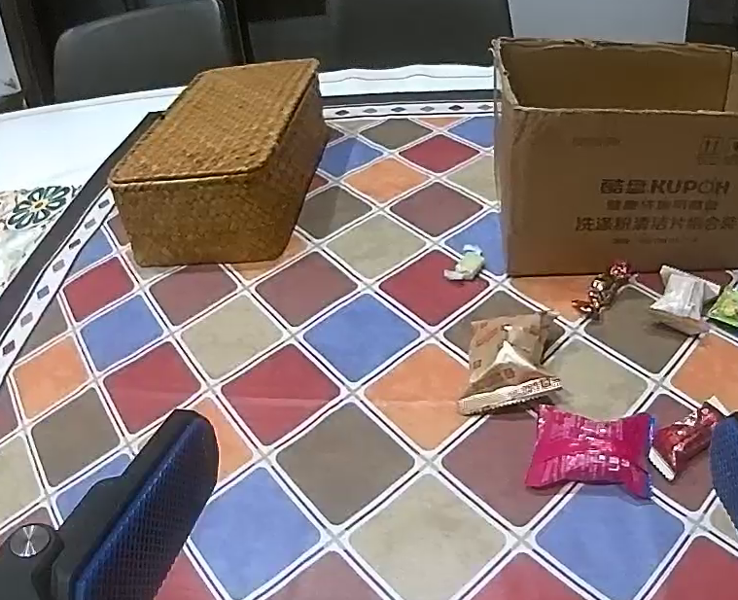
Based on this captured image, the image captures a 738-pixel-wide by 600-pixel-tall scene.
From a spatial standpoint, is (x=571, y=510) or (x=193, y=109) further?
(x=193, y=109)

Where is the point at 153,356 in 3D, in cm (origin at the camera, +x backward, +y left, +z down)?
(-46.0, 17.5, 4.7)

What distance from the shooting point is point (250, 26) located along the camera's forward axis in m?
3.431

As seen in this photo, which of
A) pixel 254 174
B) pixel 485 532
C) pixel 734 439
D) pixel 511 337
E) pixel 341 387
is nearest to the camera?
pixel 734 439

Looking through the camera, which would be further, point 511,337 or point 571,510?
point 511,337

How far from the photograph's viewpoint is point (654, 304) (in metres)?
0.400

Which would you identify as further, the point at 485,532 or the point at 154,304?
the point at 154,304

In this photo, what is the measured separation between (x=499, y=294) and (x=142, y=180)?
0.317m

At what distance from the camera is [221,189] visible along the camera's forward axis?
0.483 m

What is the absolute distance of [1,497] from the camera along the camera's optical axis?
36.8cm

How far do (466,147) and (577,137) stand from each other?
0.275 m

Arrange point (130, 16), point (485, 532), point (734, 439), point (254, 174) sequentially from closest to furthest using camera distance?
1. point (734, 439)
2. point (485, 532)
3. point (254, 174)
4. point (130, 16)

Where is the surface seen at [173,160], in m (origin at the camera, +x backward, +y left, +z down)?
(-0.502, 0.176, -0.119)

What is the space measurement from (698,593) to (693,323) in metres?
0.199

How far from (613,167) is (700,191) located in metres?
0.076

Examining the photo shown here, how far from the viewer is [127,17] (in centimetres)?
94.7

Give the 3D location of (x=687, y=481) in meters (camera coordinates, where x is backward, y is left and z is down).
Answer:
(-0.316, -0.189, 0.116)

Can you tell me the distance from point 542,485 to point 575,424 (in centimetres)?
4.2

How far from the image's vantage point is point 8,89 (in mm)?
1720

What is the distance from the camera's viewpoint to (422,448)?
36.9cm

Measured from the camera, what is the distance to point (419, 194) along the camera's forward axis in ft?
1.912

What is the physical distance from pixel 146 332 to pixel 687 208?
445 millimetres

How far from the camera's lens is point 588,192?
0.403 m
